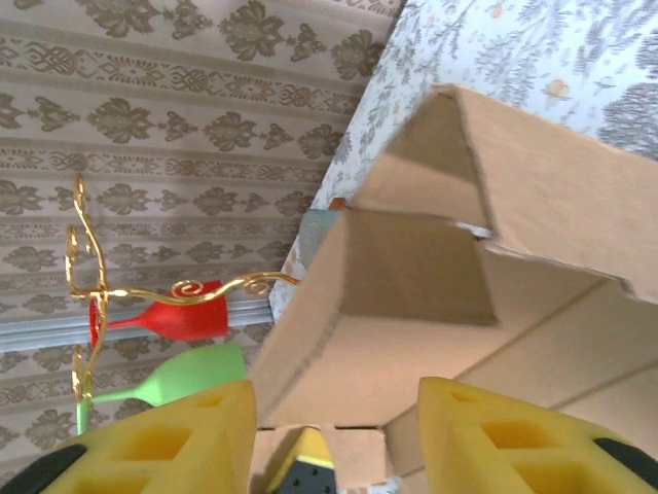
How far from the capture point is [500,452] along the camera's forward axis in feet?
0.206

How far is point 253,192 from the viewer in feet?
2.173

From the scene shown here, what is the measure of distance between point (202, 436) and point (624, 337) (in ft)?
0.725

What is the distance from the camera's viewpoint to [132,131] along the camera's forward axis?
50.6 centimetres

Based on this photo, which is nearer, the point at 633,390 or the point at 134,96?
the point at 633,390

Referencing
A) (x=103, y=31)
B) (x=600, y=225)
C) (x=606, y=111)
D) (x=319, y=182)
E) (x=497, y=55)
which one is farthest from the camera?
(x=319, y=182)

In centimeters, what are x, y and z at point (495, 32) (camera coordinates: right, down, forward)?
(14.2, -18.6, 34.6)

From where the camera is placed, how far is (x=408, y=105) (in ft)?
1.489

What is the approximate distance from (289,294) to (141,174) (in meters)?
0.364

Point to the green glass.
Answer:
[194, 376]

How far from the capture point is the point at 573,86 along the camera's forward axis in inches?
11.30

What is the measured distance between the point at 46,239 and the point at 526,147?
0.702 meters

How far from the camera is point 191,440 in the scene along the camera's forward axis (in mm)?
64

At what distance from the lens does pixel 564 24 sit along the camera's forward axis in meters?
0.291

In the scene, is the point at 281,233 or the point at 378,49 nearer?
the point at 378,49

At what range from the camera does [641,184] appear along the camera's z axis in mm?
127

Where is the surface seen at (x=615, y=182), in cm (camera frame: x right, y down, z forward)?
(8.5, -1.9, 11.9)

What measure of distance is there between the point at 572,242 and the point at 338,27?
456mm

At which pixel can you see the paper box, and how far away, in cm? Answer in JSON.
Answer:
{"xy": [555, 205], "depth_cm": 10.1}
